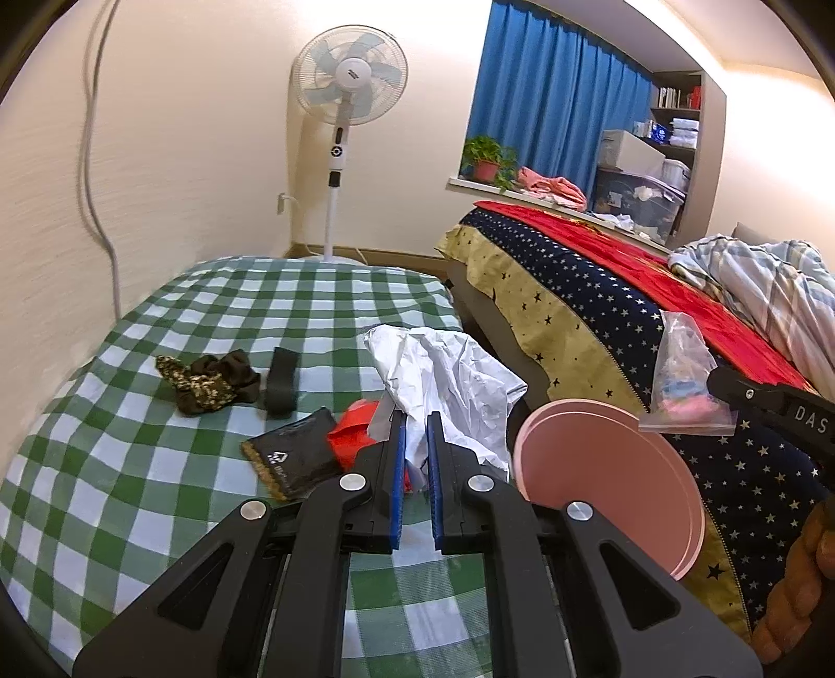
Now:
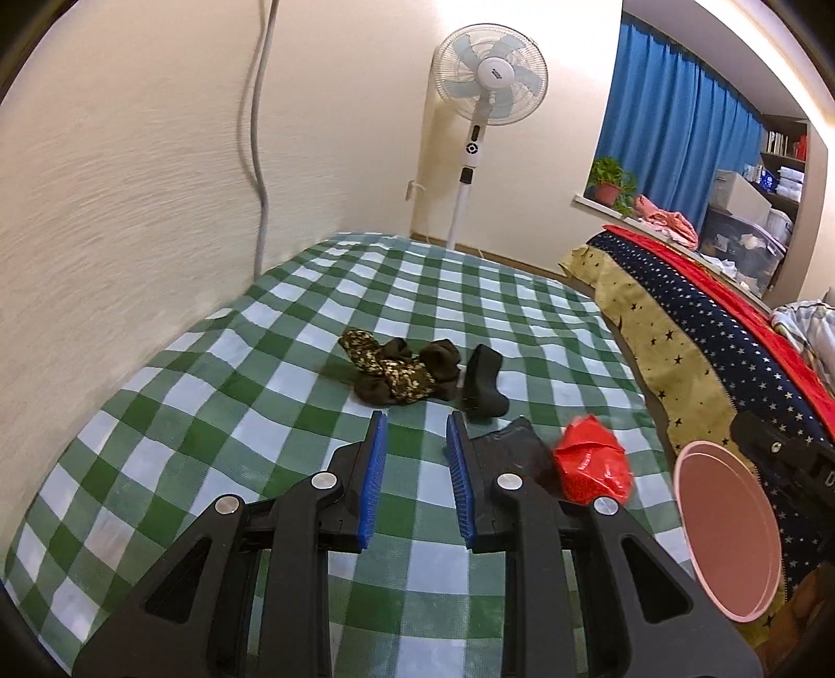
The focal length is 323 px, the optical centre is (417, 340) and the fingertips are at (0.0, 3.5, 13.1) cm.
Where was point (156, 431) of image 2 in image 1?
[47, 460]
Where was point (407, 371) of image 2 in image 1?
[207, 382]
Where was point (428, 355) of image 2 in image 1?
[221, 366]
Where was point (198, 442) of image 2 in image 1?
[70, 462]
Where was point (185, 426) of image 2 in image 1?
[62, 453]
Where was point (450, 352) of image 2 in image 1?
[237, 360]
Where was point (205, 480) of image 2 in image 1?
[75, 489]
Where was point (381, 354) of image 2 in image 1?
[189, 371]
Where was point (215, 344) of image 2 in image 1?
[81, 387]
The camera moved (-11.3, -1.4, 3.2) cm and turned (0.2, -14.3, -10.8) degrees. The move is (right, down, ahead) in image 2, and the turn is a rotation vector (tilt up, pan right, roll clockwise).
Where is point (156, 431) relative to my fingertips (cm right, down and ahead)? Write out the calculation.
In image 1: (47, 460)
Lens distortion: too large to triangulate
Depth ≈ 14.7 cm
Right of the camera ≈ -16.5 cm
Down from the camera ≈ 5.7 cm
Offset = (right, down, depth) - fingertips = (-16.5, 5.7, 14.7) - (0.0, 3.5, 13.1) = (-16.5, 2.2, 1.6) cm
Would the fingertips close on that exact spot? no
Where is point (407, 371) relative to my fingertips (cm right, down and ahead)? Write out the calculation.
In image 1: (207, 382)
Lens distortion: too large to triangulate
Depth ≈ 23.9 cm
Right of the camera = (x - centre x) · depth / focal length = (407 - 417) · 23.9 / 323 = -0.7 cm
Down from the camera = (y - centre y) · depth / focal length = (371 - 340) · 23.9 / 323 = 2.3 cm
Offset = (right, down, depth) - fingertips = (-0.7, 2.3, 23.9) - (0.0, 3.5, 13.1) = (-0.7, -1.2, 10.8) cm
Would the fingertips close on that exact spot? no
